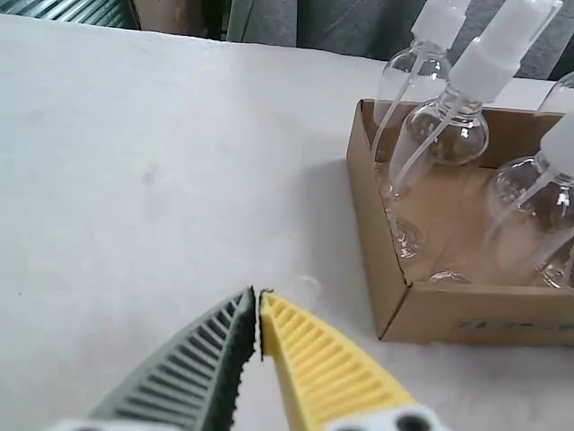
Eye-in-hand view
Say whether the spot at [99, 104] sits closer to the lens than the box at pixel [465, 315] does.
no
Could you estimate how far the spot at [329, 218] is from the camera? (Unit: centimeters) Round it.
approximately 26 cm
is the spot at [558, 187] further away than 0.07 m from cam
yes
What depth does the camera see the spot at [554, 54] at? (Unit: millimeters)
approximately 431 mm
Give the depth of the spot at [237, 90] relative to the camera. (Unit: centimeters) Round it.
approximately 36 cm
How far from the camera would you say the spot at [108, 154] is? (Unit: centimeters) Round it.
approximately 29 cm
